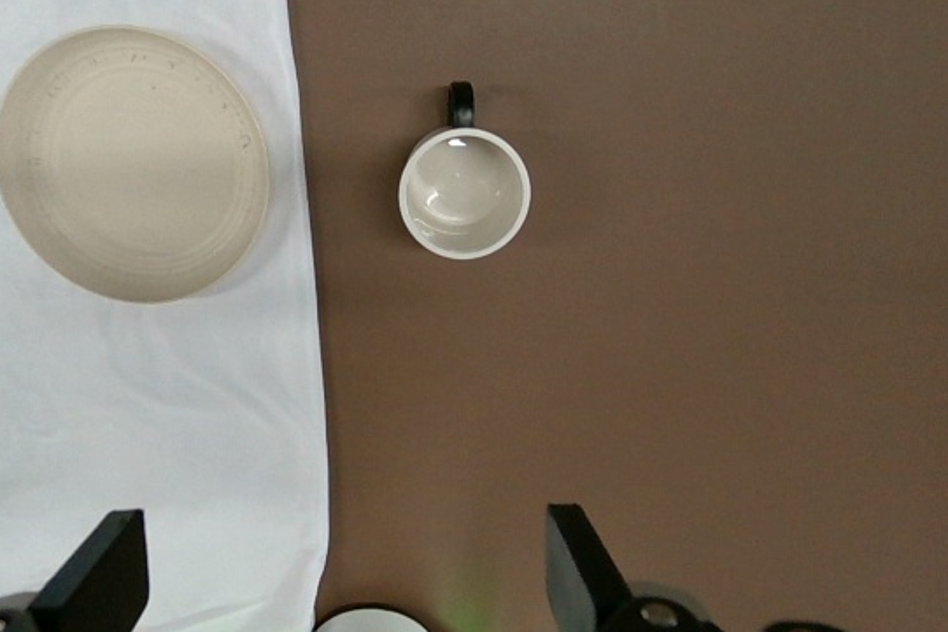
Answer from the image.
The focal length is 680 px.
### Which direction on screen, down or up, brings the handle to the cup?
Down.

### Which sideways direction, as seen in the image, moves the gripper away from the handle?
Left.

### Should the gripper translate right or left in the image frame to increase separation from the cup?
Left.

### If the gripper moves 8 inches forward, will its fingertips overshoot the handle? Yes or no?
No.

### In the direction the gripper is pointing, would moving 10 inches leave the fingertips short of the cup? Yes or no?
Yes.

